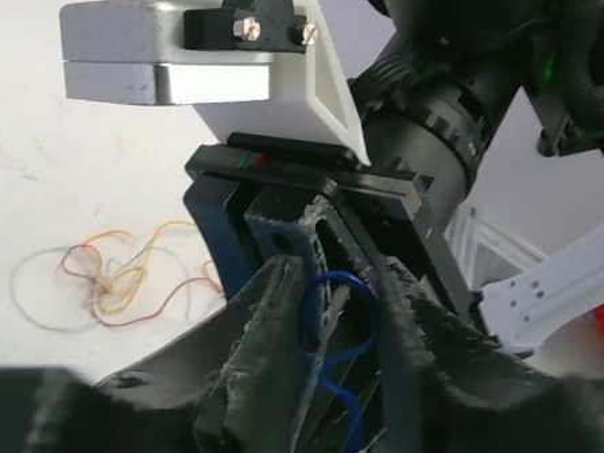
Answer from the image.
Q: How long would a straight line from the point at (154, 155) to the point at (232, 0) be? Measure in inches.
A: approx. 21.4 in
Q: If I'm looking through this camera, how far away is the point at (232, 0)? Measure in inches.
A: approx. 5.3 in
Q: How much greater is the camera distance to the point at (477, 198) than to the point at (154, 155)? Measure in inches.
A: approx. 8.4 in
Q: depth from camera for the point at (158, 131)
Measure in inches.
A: approx. 26.7 in
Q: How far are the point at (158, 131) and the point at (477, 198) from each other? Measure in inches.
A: approx. 18.7 in
